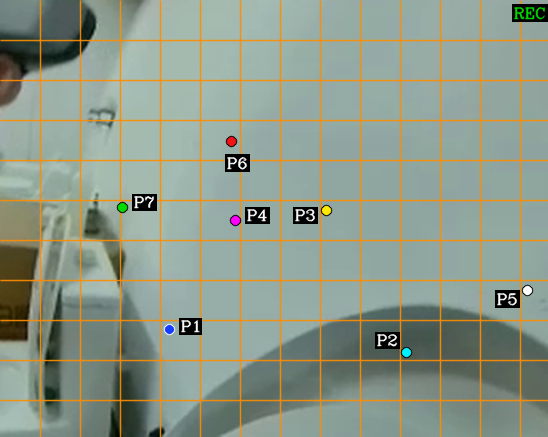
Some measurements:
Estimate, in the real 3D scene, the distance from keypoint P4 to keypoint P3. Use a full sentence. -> Measured point to point, keypoint P4 and keypoint P3 are 8.1 inches apart.
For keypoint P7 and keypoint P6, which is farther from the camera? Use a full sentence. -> Ranking keypoint P7 and keypoint P6 by depth, the farther comes out as keypoint P7.
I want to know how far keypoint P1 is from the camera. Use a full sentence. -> In camera coordinates, keypoint P1 has a depth of 27.5 inches.
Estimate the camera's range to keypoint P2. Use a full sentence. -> The z-distance from the camera to keypoint P2 is 7.3 inches.
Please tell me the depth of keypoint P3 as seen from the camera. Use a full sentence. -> Along the camera's viewing axis, keypoint P3 is 14.7 inches out.
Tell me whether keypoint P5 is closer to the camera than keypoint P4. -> Yes.
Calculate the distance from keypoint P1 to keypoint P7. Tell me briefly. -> From keypoint P1 to keypoint P7 it is 28.3 inches.
